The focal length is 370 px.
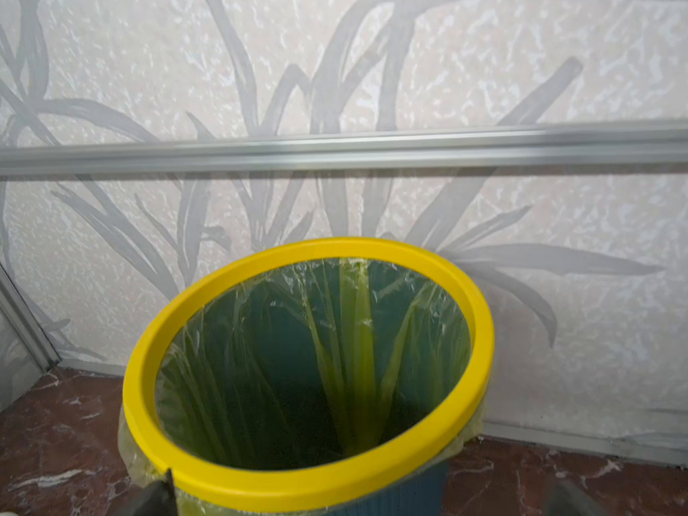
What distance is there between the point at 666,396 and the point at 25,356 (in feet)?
3.699

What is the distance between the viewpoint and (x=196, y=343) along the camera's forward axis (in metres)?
0.334

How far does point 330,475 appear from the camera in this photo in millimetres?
183

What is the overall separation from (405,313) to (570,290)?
0.216m

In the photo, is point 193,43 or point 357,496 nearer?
point 357,496

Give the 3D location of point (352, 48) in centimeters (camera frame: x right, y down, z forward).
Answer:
(0.9, -19.8, 39.5)

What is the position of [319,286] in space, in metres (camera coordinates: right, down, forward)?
(-0.027, 0.032, 0.418)

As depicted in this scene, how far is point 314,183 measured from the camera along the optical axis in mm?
475

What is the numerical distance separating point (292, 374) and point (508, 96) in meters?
0.362

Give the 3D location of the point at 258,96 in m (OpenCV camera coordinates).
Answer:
(-0.098, -0.172, 0.446)

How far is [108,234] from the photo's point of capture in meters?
0.615

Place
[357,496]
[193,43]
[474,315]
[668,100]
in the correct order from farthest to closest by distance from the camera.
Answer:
[193,43] > [668,100] > [474,315] > [357,496]

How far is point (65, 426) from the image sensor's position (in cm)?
63.0

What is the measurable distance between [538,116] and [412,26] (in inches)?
5.79

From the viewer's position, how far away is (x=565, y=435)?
20.11 inches

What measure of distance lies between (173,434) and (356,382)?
24.4cm

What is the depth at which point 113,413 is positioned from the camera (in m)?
0.643

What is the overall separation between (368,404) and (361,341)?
3.31 inches

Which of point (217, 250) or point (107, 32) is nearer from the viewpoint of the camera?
point (107, 32)

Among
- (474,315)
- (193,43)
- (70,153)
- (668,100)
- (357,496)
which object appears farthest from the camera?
(70,153)

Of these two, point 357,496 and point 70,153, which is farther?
point 70,153

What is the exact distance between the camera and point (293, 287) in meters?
0.410

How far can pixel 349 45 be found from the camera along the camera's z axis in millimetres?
394
